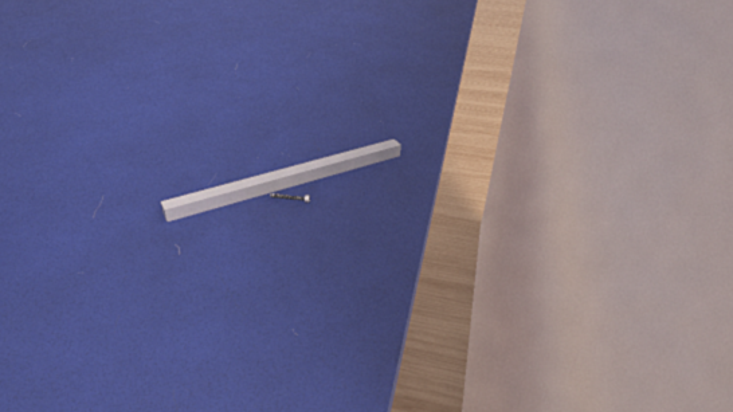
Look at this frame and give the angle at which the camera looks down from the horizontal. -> about 37 deg
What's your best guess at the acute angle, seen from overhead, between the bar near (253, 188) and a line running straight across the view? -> about 30 deg
